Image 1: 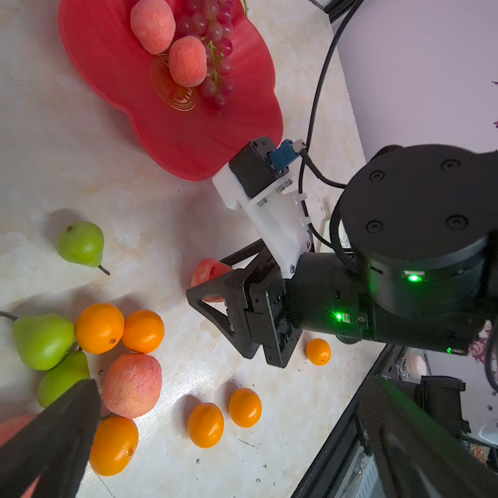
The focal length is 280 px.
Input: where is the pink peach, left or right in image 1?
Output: left
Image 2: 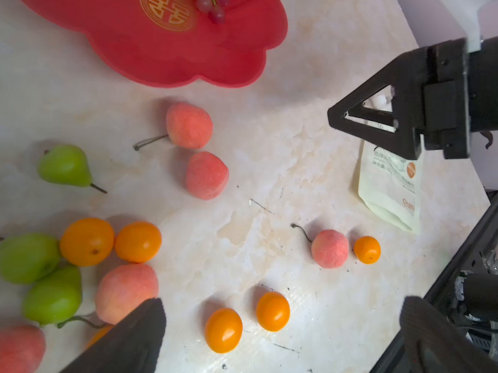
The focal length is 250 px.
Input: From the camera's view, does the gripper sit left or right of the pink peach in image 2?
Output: left
